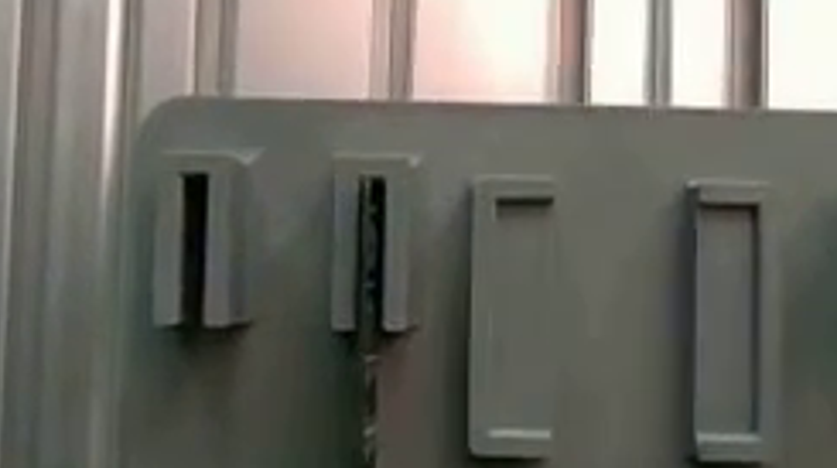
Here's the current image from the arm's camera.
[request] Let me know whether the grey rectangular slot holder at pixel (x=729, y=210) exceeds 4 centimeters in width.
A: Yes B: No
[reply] B
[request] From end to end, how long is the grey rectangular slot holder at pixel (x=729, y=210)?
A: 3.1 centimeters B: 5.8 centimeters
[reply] B
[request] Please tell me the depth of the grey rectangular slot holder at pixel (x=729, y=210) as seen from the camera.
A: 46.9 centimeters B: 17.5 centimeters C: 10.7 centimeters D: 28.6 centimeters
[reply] D
